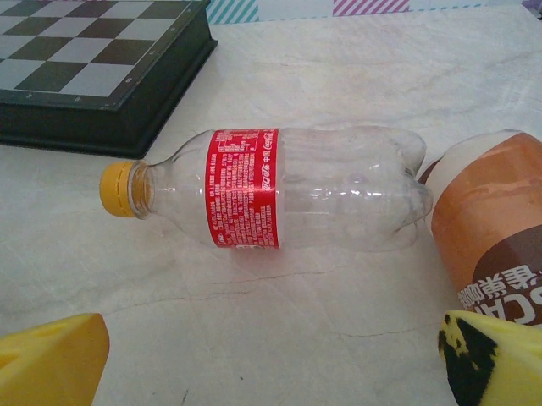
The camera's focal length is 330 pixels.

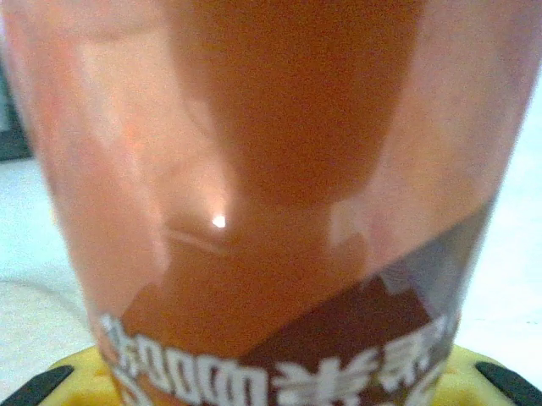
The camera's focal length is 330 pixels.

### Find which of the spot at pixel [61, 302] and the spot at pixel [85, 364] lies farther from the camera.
The farther one is the spot at pixel [61, 302].

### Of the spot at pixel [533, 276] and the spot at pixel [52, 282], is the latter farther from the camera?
Yes.

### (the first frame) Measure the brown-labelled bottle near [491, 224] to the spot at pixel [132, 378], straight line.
They're about 16.3 cm apart.

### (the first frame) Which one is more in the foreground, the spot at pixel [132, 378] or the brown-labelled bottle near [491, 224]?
The brown-labelled bottle near [491, 224] is closer.

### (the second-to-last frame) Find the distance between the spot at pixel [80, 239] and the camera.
About 20.0 cm.

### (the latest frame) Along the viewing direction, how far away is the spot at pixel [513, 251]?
It's 21.6 cm away.

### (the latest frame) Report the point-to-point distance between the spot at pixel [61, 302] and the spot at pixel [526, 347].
Somewhere around 36.3 cm.

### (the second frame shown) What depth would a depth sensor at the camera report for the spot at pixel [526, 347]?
That's 21.8 cm.

